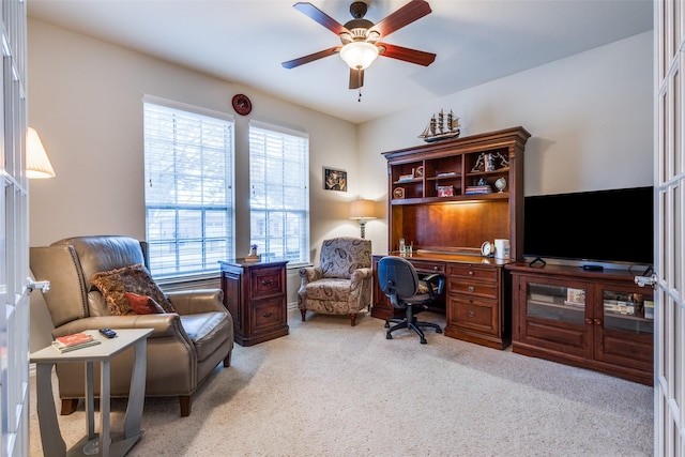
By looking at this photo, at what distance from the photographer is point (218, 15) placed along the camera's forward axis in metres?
2.51

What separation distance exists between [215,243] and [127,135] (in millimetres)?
1343

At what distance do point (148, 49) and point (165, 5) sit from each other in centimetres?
80

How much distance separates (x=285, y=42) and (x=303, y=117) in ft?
5.24

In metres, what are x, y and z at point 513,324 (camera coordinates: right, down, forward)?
(1.59, 0.90, 3.04)

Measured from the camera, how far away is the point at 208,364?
2.28 meters

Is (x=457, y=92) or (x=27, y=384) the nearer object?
(x=27, y=384)

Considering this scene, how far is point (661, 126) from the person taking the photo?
1230mm

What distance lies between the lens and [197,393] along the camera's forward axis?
2316 mm

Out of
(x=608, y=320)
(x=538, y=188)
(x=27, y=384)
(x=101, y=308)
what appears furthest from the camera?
(x=538, y=188)

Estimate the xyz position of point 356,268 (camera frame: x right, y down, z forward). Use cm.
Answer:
(19, 51, 423)

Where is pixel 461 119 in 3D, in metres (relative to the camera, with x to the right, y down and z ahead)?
(1.46, -1.34, 3.99)

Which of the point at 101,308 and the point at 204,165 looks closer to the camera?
the point at 101,308

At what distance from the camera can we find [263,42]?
2.87 m

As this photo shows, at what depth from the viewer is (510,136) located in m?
3.23

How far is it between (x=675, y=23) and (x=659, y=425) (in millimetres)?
1427

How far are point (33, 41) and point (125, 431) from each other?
117 inches

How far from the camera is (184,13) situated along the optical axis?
2.48 meters

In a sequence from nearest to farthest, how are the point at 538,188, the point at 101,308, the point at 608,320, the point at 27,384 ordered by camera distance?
the point at 27,384, the point at 101,308, the point at 608,320, the point at 538,188

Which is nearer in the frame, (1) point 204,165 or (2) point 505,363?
(2) point 505,363

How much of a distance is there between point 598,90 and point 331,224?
3361 millimetres

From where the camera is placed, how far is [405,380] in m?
2.50

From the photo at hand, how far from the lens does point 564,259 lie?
3.03 meters
